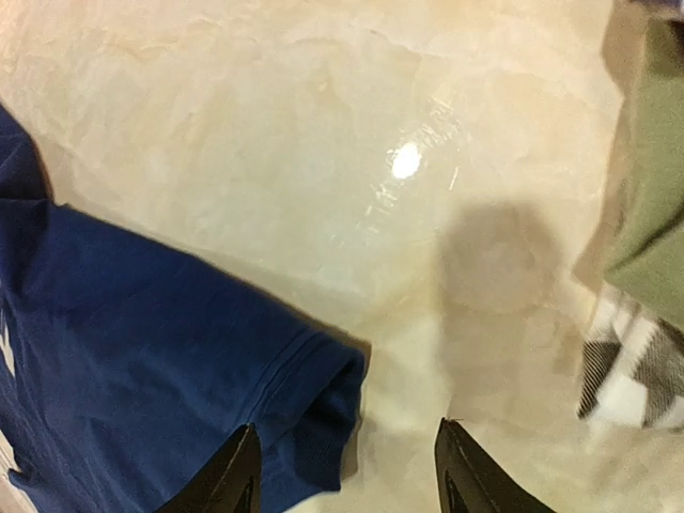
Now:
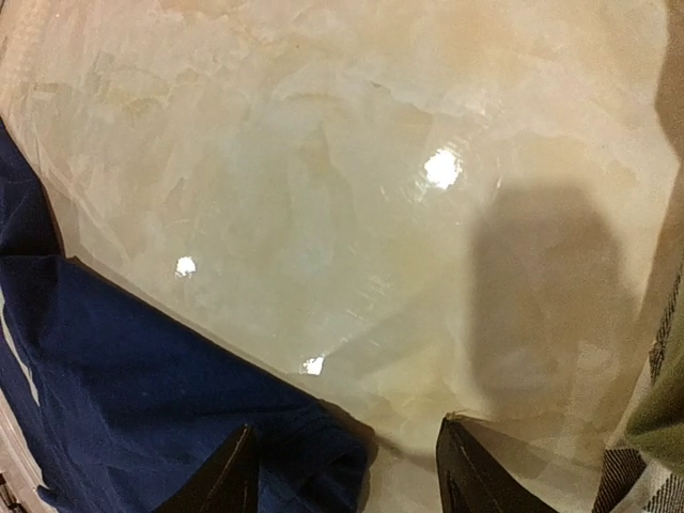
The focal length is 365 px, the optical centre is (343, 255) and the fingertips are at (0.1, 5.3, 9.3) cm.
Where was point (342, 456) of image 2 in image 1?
[341, 369]
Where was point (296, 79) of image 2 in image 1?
[304, 27]
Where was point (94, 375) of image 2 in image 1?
[83, 317]
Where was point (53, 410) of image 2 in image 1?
[31, 369]
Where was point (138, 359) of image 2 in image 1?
[132, 292]
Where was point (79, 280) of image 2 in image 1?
[72, 223]
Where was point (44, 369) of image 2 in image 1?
[25, 320]
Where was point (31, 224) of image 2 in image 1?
[21, 176]
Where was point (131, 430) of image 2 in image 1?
[120, 368]
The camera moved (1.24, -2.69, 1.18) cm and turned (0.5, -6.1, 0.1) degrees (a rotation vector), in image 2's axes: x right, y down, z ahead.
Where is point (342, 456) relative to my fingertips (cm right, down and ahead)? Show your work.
Match in image 1: (341, 369)
Lens distortion: too large to triangulate
Depth ~ 10.4 cm
Right of the camera ~ 0.0 cm
Down from the camera ~ 6.4 cm
Offset = (right, down, depth) - fingertips = (0.0, 6.4, 10.4) - (0.1, 5.3, 9.3) = (-0.1, 1.1, 1.1) cm
Between the fingers? maybe
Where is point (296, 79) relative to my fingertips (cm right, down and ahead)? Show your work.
Match in image 1: (304, 27)
Lens distortion: significant, but it mostly cancels in the depth
Corrected for the turn = (304, 27) rotated by (-0.5, 6.1, -0.1) degrees = (343, 33)
Disparity in x = 343 - 296 = 47 px
Pixels from centre = 343 - 343 = 0 px
Depth = (focal length * move right - pixels from centre * move ahead) / disparity = (365 * 1.24 - 0 * 1.18) / 47 = (452.6 - 0) / 47 = 452.6 / 47 = 9.6 cm
Right of the camera ~ -1.4 cm
Down from the camera ~ -5.1 cm
Offset = (right, down, depth) - fingertips = (-1.4, -5.1, 9.6) - (0.1, 5.3, 9.3) = (-1.5, -10.4, 0.3) cm
Between the fingers? no
